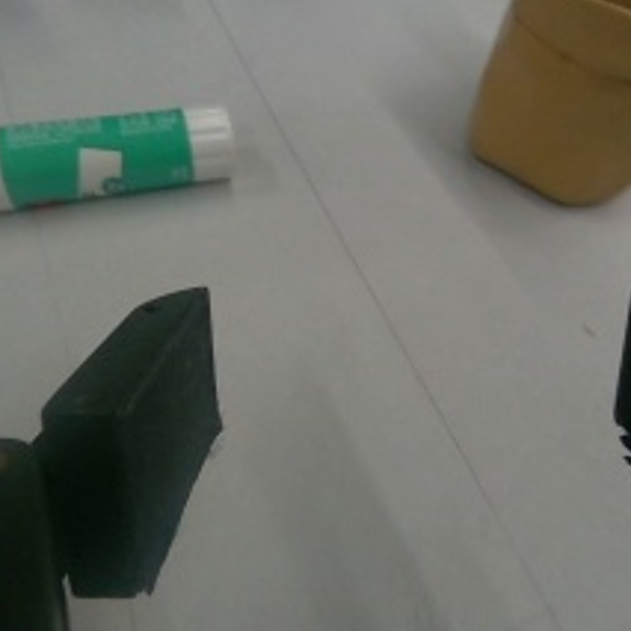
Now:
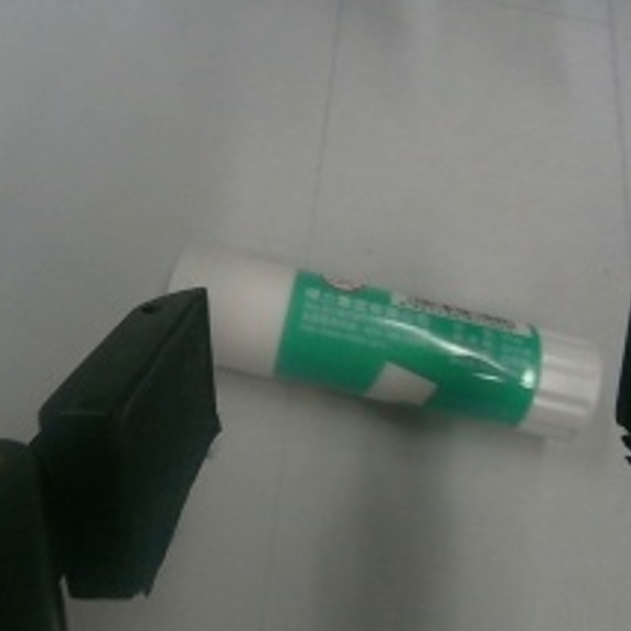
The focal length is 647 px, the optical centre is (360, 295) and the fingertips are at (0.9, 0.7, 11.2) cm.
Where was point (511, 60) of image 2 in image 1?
[128, 5]
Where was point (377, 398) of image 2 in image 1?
[87, 191]
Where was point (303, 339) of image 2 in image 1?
[15, 160]
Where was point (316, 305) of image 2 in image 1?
[14, 131]
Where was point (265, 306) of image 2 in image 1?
out of view
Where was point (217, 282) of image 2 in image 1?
out of view
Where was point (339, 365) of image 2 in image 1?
[49, 170]
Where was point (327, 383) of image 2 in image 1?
[49, 190]
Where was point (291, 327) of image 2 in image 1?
[2, 152]
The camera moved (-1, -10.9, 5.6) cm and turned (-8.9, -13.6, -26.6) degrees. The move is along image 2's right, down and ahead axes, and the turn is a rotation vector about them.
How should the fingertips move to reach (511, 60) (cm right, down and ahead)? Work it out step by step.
Match in image 1: (128, 5)
Lens distortion: small
With the camera's turn undone = (128, 5) rotated by (8.9, 13.6, 26.6) degrees = (456, -156)
Shift in y = -156 - 60 = -216 px
Pixels from centre = -156 - 295 = -451 px
Depth = (focal length · move down - pixels from centre · move ahead) / shift = (647 · (-10.9) - (-451) · 5.6) / (-216) = (-7052.3 - (-2525.6)) / (-216) = -4526.7 / (-216) = 21.0 cm
Right of the camera = (x - centre x) · depth / focal length = (511 - 360) · 21.0 / 647 = 4.9 cm
Down from the camera = (y - centre y) · depth / focal length = (60 - 295) · 21.0 / 647 = -7.6 cm
From the fingertips = (right, down, depth) - fingertips = (4.9, -7.6, 21.0) - (0.9, 0.7, 11.2) = (4.0, -8.3, 9.8) cm
Between the fingers? no
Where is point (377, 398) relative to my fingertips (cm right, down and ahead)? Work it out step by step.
Match in image 1: (87, 191)
Lens distortion: small
With the camera's turn undone = (87, 191) rotated by (8.9, 13.6, 26.6) degrees = (336, 19)
Shift in y = 19 - 398 = -379 px
Pixels from centre = 19 - 295 = -276 px
Depth = (focal length · move down - pixels from centre · move ahead) / shift = (647 · (-10.9) - (-276) · 5.6) / (-379) = (-7052.3 - (-1545.6)) / (-379) = -5506.7 / (-379) = 14.5 cm
Right of the camera = (x - centre x) · depth / focal length = (377 - 360) · 14.5 / 647 = 0.4 cm
Down from the camera = (y - centre y) · depth / focal length = (398 - 295) · 14.5 / 647 = 2.3 cm
From the fingertips = (right, down, depth) - fingertips = (0.4, 2.3, 14.5) - (0.9, 0.7, 11.2) = (-0.5, 1.6, 3.3) cm
Between the fingers? no
